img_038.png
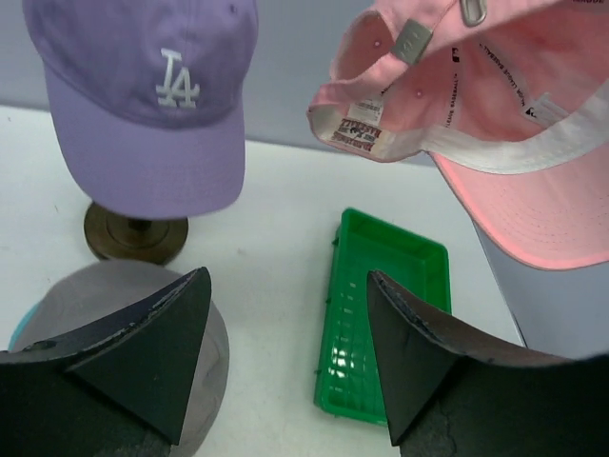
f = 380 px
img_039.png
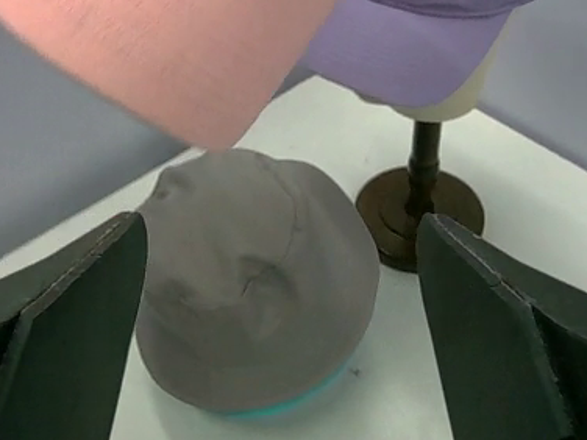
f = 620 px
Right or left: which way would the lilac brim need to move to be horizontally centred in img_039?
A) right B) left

B) left

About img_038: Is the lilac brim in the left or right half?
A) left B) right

A) left

